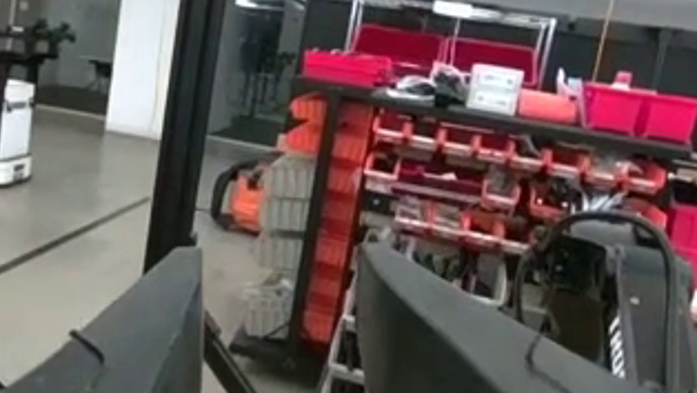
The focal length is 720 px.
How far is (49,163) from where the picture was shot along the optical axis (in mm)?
5027

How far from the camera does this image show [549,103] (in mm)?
2219

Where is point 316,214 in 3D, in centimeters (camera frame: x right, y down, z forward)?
(-12.9, 6.4, 269.4)

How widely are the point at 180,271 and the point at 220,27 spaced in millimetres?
608

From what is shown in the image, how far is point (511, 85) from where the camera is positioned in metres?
2.205

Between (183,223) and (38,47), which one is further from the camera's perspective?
(38,47)

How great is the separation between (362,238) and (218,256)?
157.2 centimetres

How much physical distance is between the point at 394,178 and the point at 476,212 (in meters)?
0.276

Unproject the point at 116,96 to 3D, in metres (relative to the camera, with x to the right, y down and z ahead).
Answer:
(-1.712, -0.737, 5.075)

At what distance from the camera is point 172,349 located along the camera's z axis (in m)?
0.070

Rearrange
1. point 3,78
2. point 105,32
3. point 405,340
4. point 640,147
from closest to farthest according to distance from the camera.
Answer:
point 405,340 → point 640,147 → point 3,78 → point 105,32

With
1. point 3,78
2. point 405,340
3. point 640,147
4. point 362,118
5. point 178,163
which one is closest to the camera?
point 405,340

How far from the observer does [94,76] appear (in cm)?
496.8

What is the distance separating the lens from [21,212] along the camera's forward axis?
414.2 cm

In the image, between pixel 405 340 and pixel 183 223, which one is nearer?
pixel 405 340

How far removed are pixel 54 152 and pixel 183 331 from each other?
5514 mm

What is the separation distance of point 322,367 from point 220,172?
7.636 feet

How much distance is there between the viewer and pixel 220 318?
3.136 meters

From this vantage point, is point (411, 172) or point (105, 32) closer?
point (411, 172)

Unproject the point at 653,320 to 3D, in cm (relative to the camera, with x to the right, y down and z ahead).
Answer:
(17.7, 7.3, 47.2)

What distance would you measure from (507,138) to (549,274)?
1753mm

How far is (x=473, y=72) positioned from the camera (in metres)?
2.237

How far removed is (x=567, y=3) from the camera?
4.803 m
